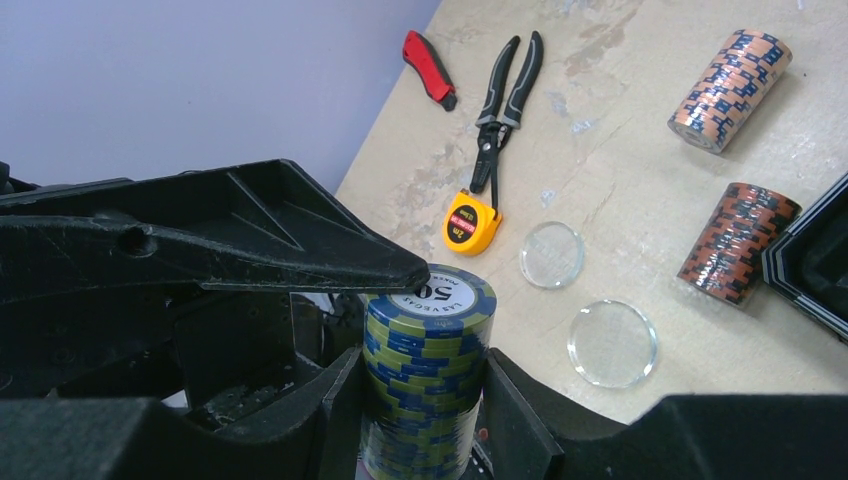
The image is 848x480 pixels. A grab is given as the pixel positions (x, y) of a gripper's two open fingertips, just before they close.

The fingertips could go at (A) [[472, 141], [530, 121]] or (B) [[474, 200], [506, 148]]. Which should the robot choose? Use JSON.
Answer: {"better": "A", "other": "too_narrow"}

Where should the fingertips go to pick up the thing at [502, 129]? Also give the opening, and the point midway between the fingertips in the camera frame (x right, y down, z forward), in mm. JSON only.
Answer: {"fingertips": [[473, 145], [515, 142]], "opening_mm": 58, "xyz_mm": [65, -107, 456]}

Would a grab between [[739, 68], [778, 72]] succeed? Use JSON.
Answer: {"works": false, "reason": "too_narrow"}

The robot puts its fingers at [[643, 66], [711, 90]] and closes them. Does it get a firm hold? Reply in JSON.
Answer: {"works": false, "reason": "finger_hits_object"}

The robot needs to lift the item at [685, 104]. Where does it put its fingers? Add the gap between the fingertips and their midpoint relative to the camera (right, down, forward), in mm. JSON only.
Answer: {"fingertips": [[678, 92], [790, 125]], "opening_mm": 78, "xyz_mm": [205, -95, 296]}

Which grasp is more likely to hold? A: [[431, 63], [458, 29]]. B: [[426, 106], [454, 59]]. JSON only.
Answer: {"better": "B", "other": "finger_hits_object"}

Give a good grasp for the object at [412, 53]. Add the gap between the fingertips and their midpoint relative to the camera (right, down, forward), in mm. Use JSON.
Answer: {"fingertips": [[411, 88], [452, 44]], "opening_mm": 79, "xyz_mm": [0, -233, 567]}

